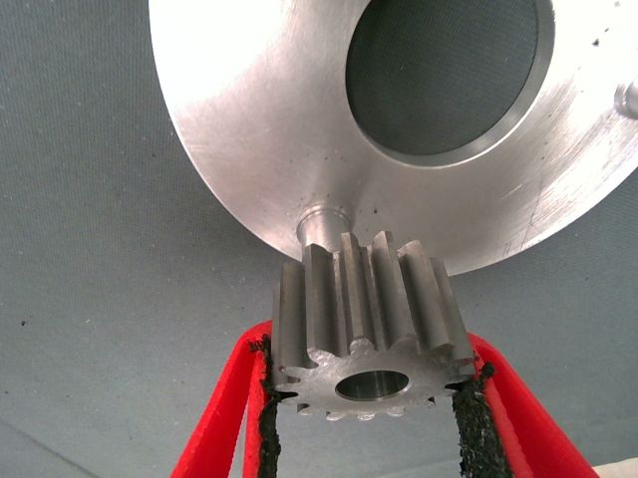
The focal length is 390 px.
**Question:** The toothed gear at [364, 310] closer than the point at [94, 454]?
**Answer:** yes

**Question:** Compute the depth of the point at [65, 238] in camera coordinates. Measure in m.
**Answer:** about 0.117 metres

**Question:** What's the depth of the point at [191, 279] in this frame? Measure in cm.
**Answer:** about 13.2 centimetres

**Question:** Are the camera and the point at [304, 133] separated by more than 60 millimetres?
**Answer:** yes

